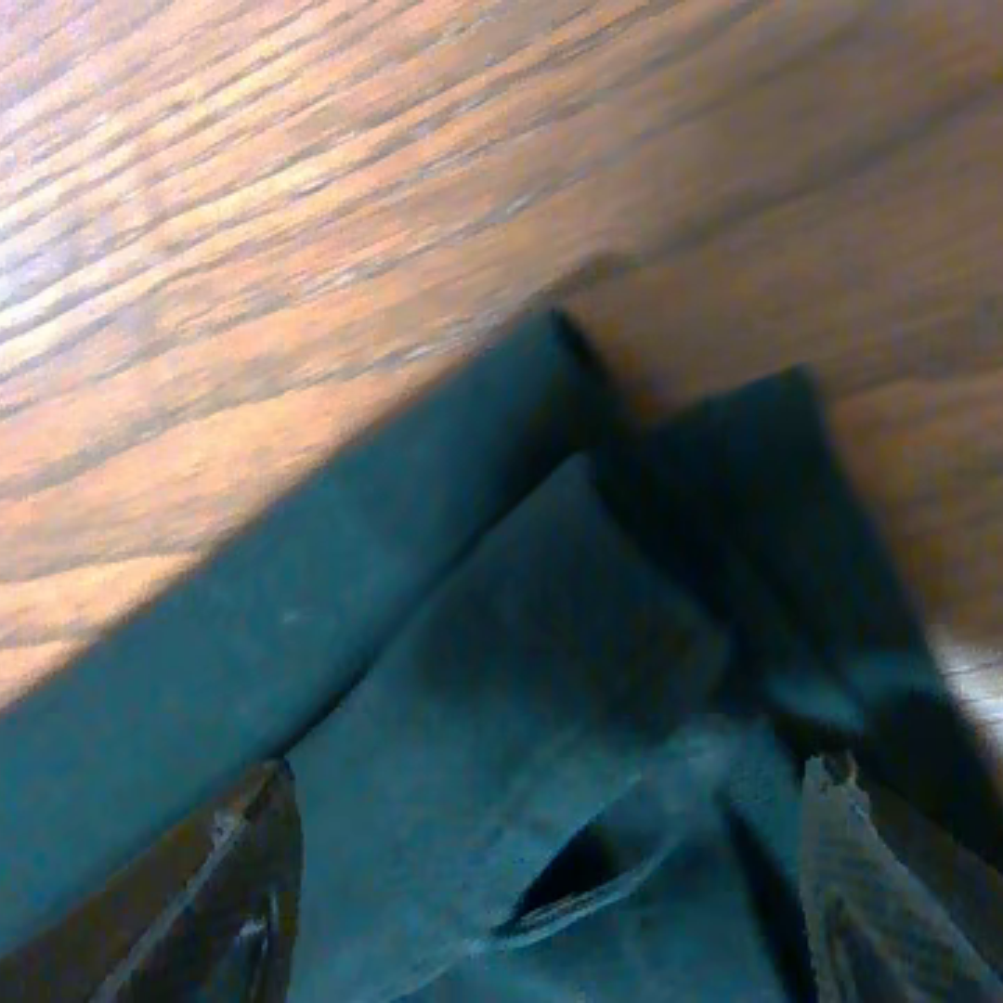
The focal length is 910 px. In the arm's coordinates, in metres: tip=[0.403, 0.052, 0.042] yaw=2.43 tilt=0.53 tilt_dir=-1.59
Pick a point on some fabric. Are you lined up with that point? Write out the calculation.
Fabric: at (547, 628)
Where the gripper would land: (645, 721)
Gap right in the picture ≈ -0.015 m
Gap up in the picture ≈ 0.013 m
Picture right, in the arm's axes = (cos(yaw), sin(yaw)) = (cos(2.43), sin(2.43)) = (-0.757, 0.653)
Picture up, in the arm's axes = (-sin(yaw), cos(yaw)) = (-0.653, -0.757)
Move = gap right × picture right + gap up × picture up = -0.015 × (-0.757, 0.653) + 0.013 × (-0.653, -0.757) = (0.003, -0.020) m
New position = tip + move = (0.403, 0.052) + (0.003, -0.020) = (0.406, 0.032) m
Length of the move = √(0.003² + (-0.020)²) = 0.02022 m
Lined up (within 0.02 m)? 0.02022 ≥ 0.02, so no
